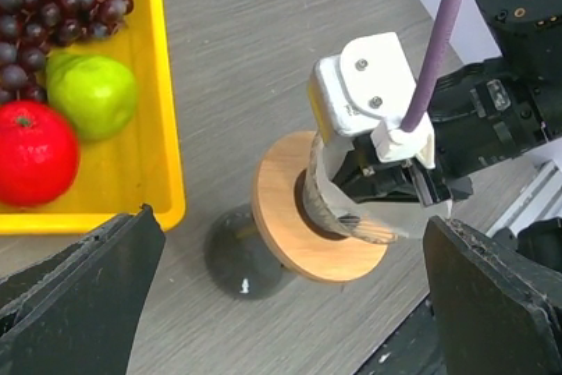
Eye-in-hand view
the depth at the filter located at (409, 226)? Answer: Approx. 0.341 m.
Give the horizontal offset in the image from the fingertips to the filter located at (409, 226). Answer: Right 0.072 m.
